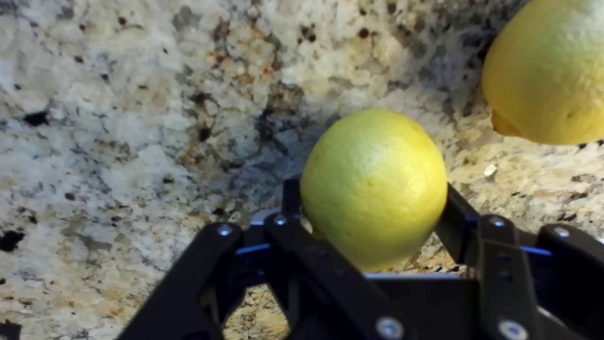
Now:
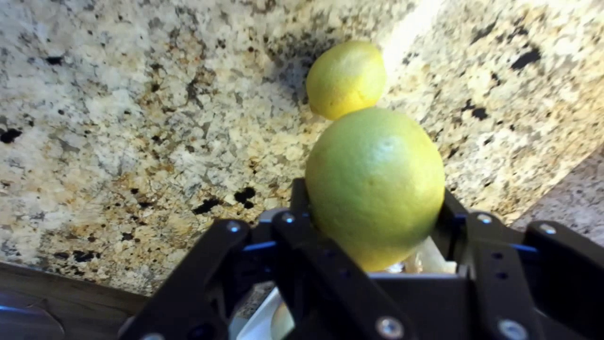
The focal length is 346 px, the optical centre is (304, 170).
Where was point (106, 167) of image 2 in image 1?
[155, 263]
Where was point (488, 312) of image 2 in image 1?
on the gripper
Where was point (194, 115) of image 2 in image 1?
[275, 168]
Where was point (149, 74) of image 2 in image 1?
[191, 114]
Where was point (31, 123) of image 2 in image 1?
[33, 220]
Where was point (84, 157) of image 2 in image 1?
[121, 255]
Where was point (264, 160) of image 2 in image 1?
hidden
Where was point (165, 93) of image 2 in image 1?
[222, 140]
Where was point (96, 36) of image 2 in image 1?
[91, 63]
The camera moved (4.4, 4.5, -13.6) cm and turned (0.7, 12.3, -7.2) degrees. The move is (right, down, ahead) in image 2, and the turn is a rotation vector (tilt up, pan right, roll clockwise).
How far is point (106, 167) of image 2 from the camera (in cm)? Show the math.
Same point in image 1: (155, 263)
Lens distortion: small
With the camera's turn undone = (155, 263) rotated by (-0.7, -12.3, 7.2) degrees = (43, 253)
Shift in y = 253 − 167 = 86 px
Pixels from centre = 253 − 170 = 83 px
Depth = (focal length × move down − pixels from centre × move ahead) / shift = (346 × 4.5 − 83 × (-13.6)) / 86 = (1557 − (-1128.8)) / 86 = 2685.8 / 86 = 31.2 cm
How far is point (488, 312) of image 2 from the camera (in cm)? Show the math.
Same point in image 1: it moves with the camera, so can't triangulate
Estimated depth ≈ 7.3 cm
